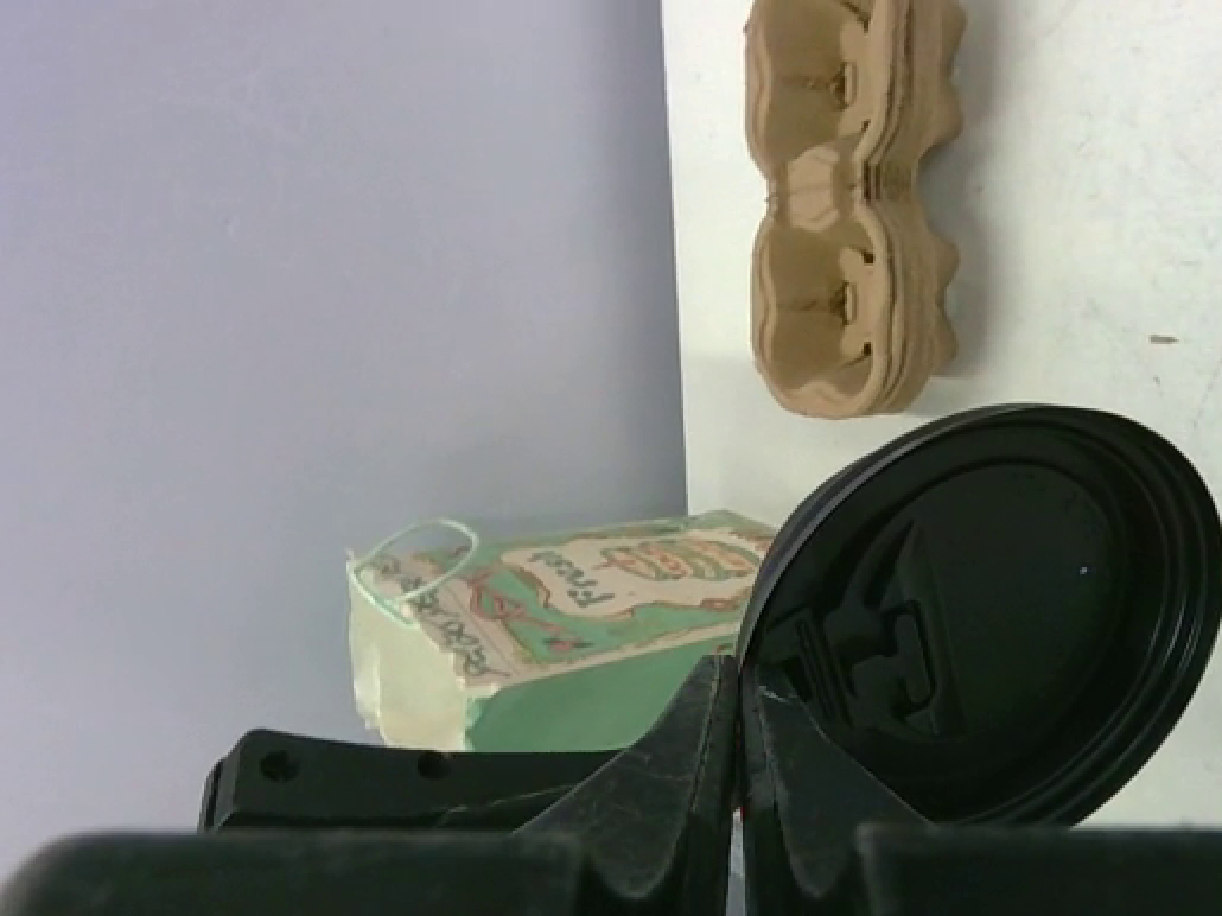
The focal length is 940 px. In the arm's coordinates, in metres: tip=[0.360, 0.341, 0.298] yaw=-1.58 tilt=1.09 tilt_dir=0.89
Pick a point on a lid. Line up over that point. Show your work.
Lid: pixel (988, 608)
Where the gripper would land: (840, 646)
Error right in the image: about 0.009 m
Error up in the image: about 0.004 m
Image right, in the arm's axes = (cos(yaw), sin(yaw)) = (cos(-1.58), sin(-1.58)) = (-0.009, -1.000)
Image up, in the arm's axes = (-sin(yaw), cos(yaw)) = (1.000, -0.009)
Move = error right * image right + error up * image up = 0.009 * (-0.009, -1.000) + 0.004 * (1.000, -0.009) = (0.004, -0.009) m
Target = tip + move = (0.360, 0.341) + (0.004, -0.009) = (0.364, 0.332) m
Length of the move = sqrt(0.004^2 + (-0.009)^2) = 0.010 m
Lined up to begin with (within 0.02 m)? 0.010 < 0.02, so yes
